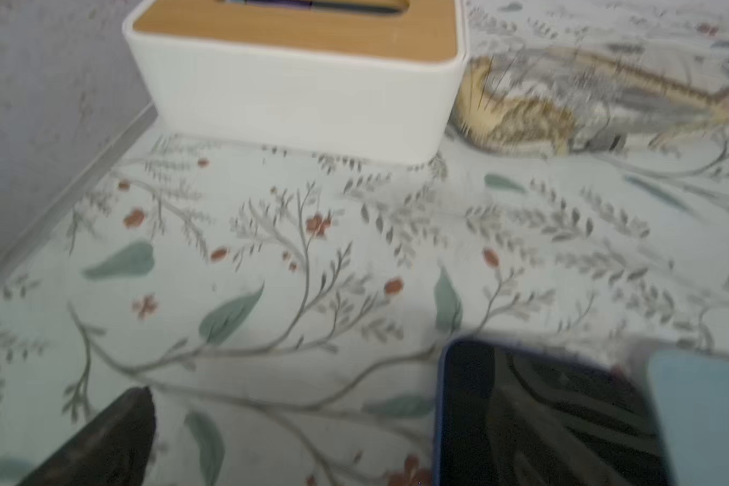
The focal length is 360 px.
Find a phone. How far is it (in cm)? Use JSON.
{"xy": [549, 441], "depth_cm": 7.2}
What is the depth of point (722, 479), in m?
0.117
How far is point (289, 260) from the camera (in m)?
0.172
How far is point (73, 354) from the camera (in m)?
0.148
